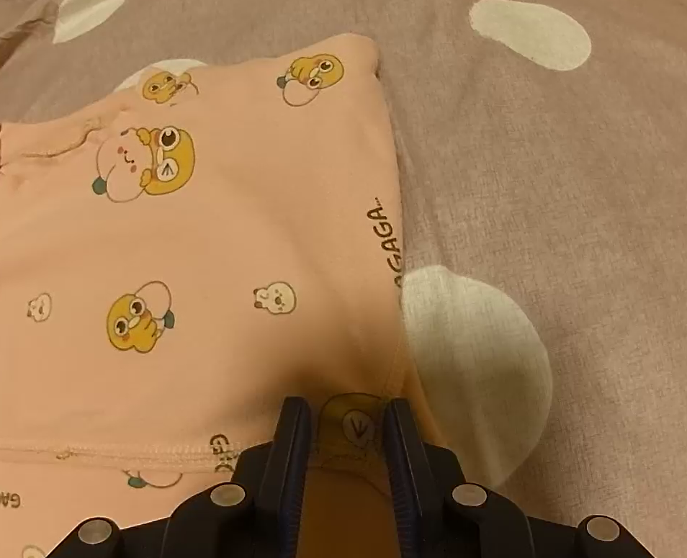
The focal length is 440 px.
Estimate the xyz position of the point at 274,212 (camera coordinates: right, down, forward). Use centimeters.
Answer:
(-2.3, -2.2, 14.5)

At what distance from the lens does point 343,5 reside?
20.7cm

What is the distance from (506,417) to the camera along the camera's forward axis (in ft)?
0.366

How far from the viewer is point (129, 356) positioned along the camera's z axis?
129 mm

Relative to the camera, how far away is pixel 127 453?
0.116 metres

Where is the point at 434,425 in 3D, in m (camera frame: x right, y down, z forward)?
(0.024, 0.039, 0.111)

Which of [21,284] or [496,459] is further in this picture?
[21,284]

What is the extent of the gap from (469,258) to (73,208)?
157 millimetres

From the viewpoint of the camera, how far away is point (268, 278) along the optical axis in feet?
0.442

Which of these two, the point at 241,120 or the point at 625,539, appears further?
the point at 241,120

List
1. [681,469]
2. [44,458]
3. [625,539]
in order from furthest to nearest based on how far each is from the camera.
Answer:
[44,458] > [681,469] > [625,539]

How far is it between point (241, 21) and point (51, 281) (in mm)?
169

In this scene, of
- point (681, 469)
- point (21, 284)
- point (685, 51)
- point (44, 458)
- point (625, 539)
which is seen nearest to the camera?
point (625, 539)

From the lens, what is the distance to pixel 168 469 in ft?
0.371

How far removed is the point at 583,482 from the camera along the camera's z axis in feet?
0.328

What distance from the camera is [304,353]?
4.82 inches

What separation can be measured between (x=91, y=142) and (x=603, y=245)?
21.8cm

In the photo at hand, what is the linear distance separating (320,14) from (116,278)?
0.547ft

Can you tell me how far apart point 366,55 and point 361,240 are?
3.22 inches

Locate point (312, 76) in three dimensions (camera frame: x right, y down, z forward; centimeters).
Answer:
(-1.2, -7.8, 15.8)

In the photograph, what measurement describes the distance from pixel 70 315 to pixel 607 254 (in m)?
0.187

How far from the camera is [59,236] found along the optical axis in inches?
6.13

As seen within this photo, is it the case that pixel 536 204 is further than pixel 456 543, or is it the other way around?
pixel 536 204
